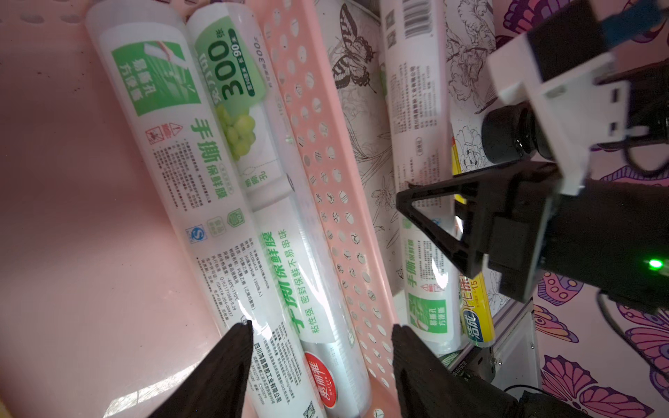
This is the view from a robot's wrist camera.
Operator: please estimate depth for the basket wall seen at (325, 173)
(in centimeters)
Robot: About 16.8 centimeters.
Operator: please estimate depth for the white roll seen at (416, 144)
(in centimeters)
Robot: About 20.1 centimeters.
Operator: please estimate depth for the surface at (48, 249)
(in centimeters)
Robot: About 13.3 centimeters.
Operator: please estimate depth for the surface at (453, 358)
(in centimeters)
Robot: About 35.7 centimeters.
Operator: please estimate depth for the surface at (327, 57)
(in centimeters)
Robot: About 13.9 centimeters.
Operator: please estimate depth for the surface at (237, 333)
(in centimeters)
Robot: About 8.4 centimeters.
